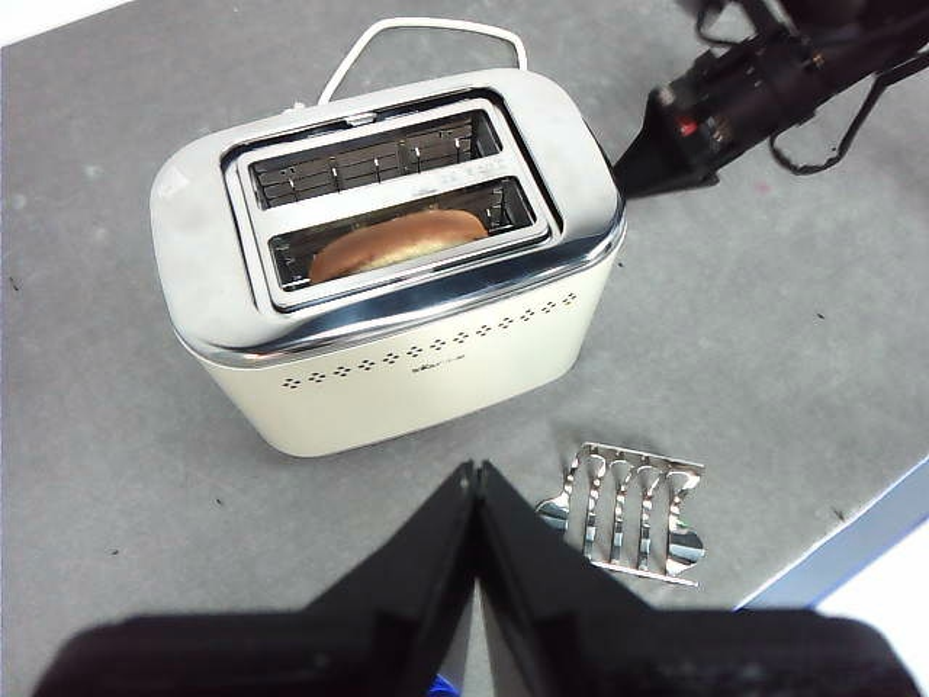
Width of the toaster please. (in cm)

The toaster: about 24.0 cm.

